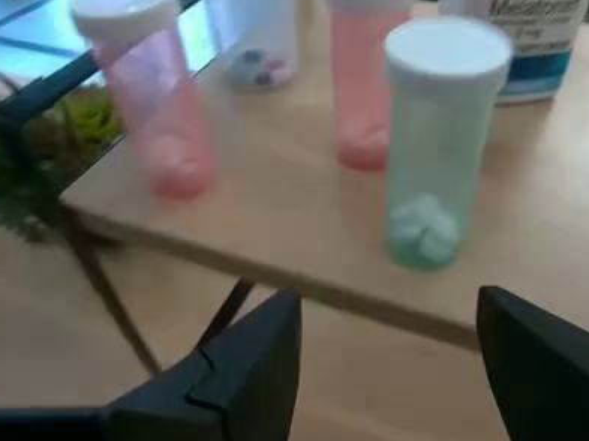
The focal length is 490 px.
Could you tell me the side and height adjustment to line the gripper up with the pink bottle at column 150, row 95? Use centimeters.

6.8 cm to the left and 4.2 cm up

How far vertically does the white labelled jar at column 520, row 12 sit from the gripper's forward line, in the gripper's own frame? Use centimeters.

6.5 cm up

how much sideways and how much vertical for the gripper to target the green bottle at column 439, row 147
Use centimeters.

1.0 cm to the right and 3.3 cm up

would 13 cm of forward travel leave the gripper short of the white labelled jar at column 520, row 12

nope

Which direction and how far sideways to align the fingertips with the white labelled jar at column 520, row 12? Use centimeters.

4.7 cm to the right

